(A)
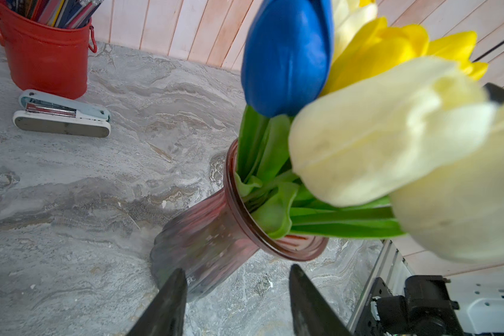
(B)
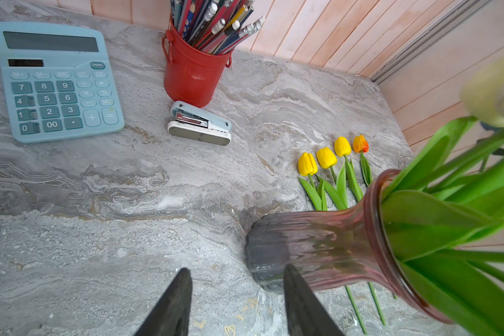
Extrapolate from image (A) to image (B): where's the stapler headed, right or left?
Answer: right
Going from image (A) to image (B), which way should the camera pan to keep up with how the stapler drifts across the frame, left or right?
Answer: right
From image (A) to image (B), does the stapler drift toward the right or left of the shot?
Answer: right
